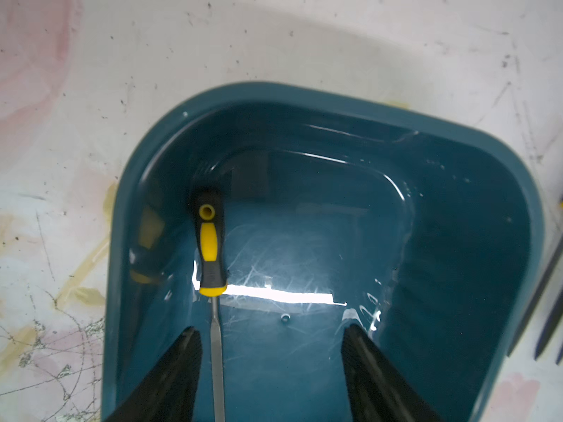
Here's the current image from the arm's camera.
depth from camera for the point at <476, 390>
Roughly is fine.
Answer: About 11 cm
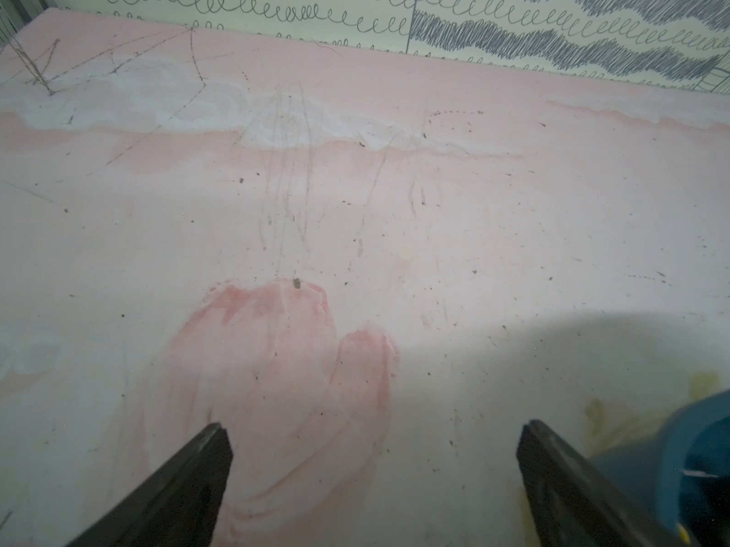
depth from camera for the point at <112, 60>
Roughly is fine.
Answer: About 27 cm
